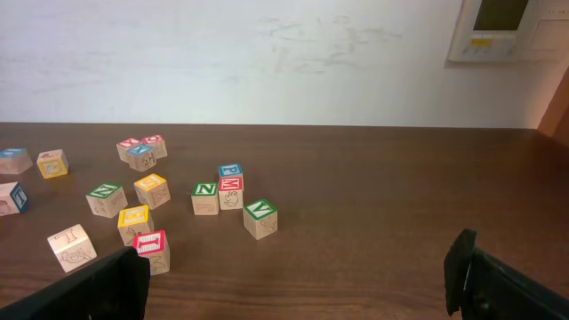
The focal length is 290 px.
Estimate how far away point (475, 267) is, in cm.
7.8
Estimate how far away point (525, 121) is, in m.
0.634
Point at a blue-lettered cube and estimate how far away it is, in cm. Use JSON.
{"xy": [16, 163], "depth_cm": 44.3}
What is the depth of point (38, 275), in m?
0.285
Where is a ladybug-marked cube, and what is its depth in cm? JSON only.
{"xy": [105, 198], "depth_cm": 34.8}
